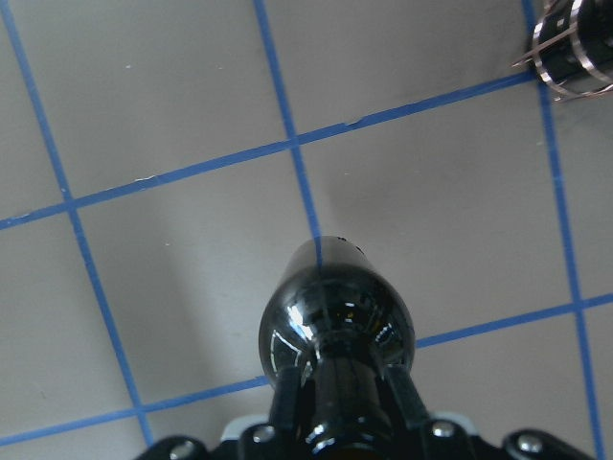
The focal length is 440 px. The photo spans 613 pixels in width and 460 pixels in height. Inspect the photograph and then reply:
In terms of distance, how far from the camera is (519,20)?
16.37 inches

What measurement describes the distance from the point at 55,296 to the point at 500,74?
51.2cm

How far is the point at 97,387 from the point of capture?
0.493 meters

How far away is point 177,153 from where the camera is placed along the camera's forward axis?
0.448m

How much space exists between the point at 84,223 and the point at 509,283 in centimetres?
44.6

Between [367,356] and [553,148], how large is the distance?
0.368m

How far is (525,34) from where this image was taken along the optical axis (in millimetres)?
418

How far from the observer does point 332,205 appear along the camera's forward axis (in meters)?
0.450

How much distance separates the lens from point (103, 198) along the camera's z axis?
18.02 inches

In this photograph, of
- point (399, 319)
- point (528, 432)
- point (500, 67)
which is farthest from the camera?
point (500, 67)

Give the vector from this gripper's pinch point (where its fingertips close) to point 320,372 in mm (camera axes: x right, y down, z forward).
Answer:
(-8, -11, -9)

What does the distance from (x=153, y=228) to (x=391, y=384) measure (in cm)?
37.6

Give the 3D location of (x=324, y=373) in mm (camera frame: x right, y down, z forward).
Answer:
(4, 49, 148)

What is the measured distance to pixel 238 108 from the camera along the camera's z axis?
43.8cm

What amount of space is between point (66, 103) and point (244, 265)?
0.242 m

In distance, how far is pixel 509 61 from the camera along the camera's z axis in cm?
42.2

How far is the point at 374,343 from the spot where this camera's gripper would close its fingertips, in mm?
28

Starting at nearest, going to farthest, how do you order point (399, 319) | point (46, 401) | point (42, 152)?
point (399, 319) → point (42, 152) → point (46, 401)

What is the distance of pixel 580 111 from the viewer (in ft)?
1.398

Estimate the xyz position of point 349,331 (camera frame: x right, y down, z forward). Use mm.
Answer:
(15, 42, 179)

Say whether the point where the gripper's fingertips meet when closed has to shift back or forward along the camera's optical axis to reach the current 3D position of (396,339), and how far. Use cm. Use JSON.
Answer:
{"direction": "forward", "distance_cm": 2.8}

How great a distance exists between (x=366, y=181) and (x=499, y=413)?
0.961 ft

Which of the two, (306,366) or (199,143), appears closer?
(306,366)

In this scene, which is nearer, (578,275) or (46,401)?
(578,275)

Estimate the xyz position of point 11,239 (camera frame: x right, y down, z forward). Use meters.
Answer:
(-0.319, 0.013, 0.468)

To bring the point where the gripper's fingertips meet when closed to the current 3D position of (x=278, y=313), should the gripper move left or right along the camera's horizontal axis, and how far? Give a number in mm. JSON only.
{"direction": "left", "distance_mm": 26}

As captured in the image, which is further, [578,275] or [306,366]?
[578,275]
